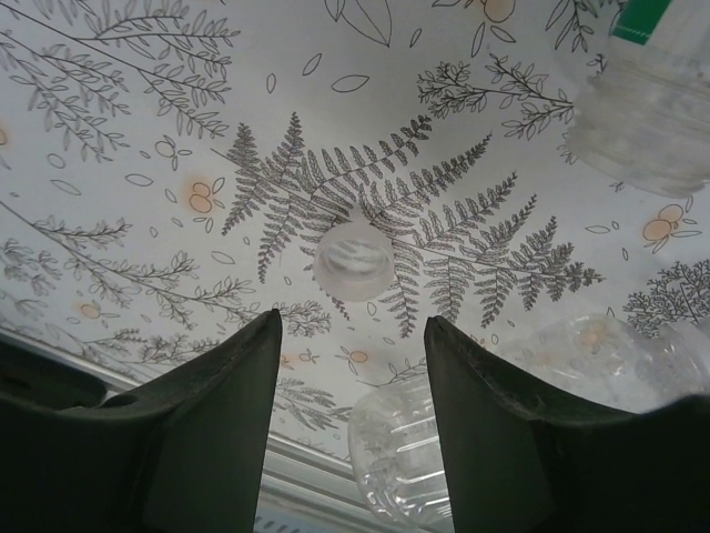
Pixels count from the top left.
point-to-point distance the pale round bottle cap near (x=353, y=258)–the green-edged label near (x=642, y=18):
12.2 cm
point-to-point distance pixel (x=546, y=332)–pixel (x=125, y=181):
19.3 cm
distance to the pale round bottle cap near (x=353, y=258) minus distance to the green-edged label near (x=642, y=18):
8.9 cm
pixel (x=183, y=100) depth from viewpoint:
15.1 cm
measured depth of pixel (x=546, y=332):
20.3 cm
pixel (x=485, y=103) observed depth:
14.5 cm
